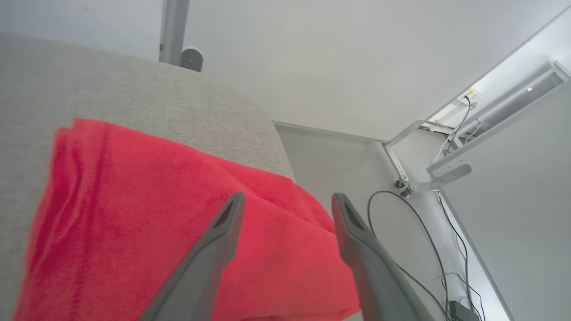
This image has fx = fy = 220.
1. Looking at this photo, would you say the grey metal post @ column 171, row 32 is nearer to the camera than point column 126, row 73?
no
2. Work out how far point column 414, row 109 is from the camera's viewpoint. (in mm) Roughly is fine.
That's 818 millimetres.
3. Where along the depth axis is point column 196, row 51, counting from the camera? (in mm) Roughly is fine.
Roughly 418 millimetres from the viewpoint.
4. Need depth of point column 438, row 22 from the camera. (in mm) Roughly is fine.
Close to 542 millimetres.
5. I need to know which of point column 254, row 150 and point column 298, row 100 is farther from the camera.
It's point column 298, row 100.
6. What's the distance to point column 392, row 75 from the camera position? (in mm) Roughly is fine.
About 645 millimetres from the camera.
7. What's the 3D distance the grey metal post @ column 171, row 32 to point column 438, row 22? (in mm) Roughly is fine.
Roughly 623 millimetres in a straight line.
